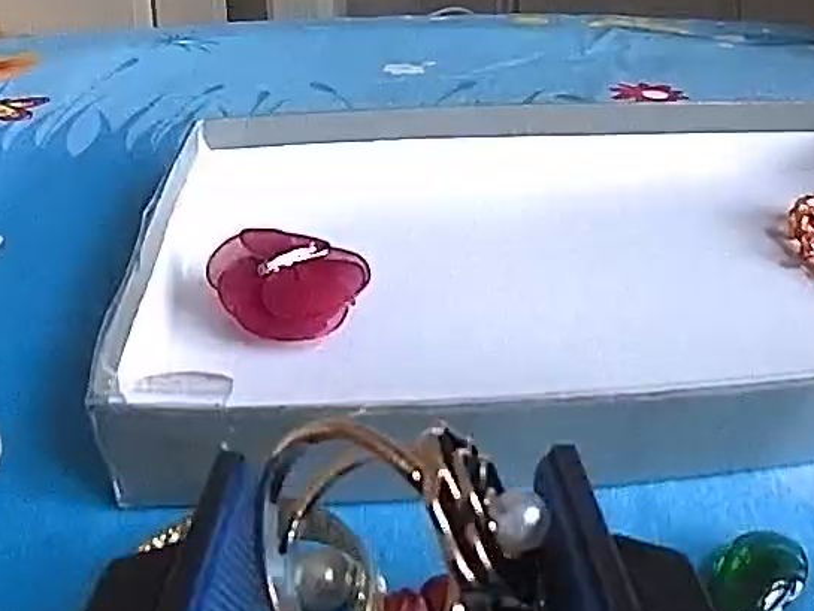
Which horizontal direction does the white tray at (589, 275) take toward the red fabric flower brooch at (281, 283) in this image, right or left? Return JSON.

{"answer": "left"}

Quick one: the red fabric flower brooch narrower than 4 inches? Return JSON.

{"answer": true}

